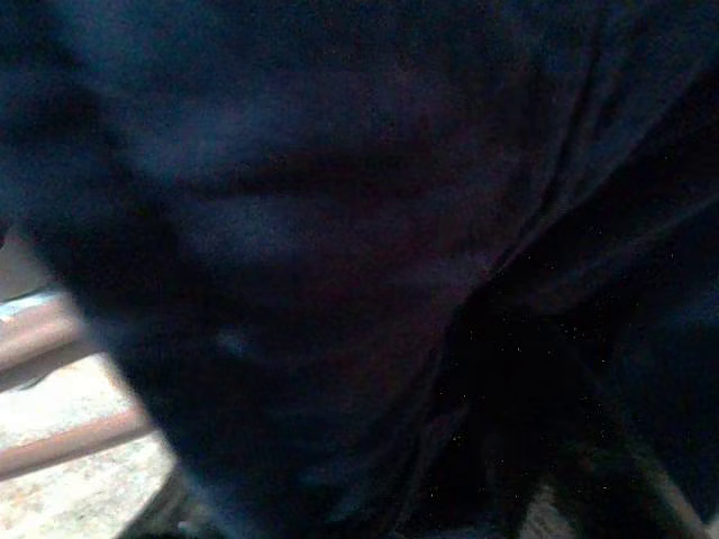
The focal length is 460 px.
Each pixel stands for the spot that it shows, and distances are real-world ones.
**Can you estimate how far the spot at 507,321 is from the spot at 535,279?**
approx. 0.9 cm

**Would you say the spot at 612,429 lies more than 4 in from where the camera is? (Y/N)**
N

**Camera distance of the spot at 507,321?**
approx. 7.7 cm

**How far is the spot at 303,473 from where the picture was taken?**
approx. 6.0 cm

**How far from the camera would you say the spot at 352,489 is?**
approx. 6.2 cm

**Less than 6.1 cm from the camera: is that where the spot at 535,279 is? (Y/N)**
N

